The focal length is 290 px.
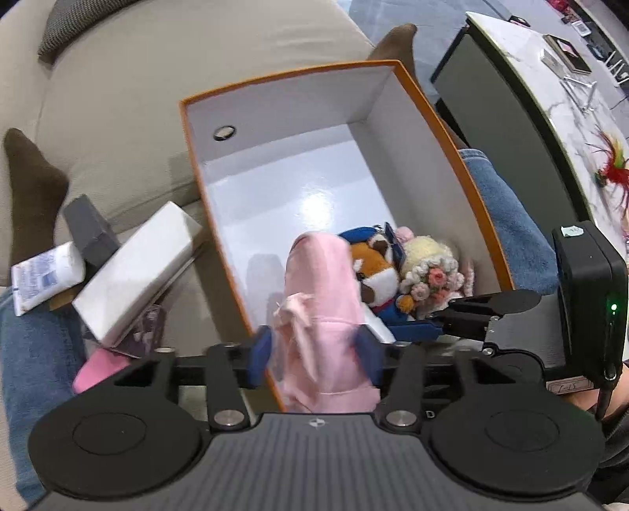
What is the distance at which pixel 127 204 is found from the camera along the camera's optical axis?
0.29 metres

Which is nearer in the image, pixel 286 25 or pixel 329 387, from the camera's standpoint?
pixel 329 387

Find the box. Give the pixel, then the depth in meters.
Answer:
(229, 216), 0.300 meters

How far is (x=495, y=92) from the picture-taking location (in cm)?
50.8

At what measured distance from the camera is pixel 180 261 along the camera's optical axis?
268mm

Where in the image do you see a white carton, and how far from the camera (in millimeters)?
[133, 271], 250 millimeters

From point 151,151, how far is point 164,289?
17.7 centimetres

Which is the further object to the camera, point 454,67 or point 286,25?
point 454,67

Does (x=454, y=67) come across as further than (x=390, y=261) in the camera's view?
Yes

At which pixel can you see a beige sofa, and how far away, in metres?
(129, 98), 0.304 metres

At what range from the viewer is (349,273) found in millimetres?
155

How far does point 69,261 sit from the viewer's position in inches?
8.11

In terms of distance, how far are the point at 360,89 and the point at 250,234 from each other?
193mm

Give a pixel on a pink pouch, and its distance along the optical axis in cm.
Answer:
(324, 314), 14.1 cm

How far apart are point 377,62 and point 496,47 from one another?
48.3 centimetres

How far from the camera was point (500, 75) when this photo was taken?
1.517 feet

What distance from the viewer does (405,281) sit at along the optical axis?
0.25 metres

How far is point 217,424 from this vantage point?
2.30 inches

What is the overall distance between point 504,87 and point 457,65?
16.2 centimetres

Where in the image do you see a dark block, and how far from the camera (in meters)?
(90, 232), 0.224 meters

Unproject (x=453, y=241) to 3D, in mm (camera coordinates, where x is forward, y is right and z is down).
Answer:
(276, 133, -28)

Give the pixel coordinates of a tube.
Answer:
[47, 279]

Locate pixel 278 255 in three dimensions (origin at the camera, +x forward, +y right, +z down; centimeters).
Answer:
(30.0, -4.4, -1.4)
